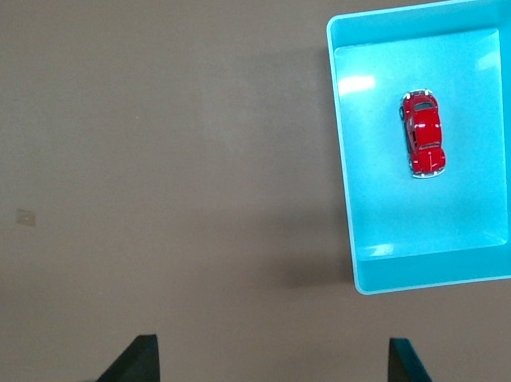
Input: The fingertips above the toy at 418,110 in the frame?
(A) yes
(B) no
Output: B
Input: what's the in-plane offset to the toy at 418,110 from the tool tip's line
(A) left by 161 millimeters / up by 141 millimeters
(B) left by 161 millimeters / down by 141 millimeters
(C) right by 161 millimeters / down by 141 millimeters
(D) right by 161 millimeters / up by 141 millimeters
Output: D
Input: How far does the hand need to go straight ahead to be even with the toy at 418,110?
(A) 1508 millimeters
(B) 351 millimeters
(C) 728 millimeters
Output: B
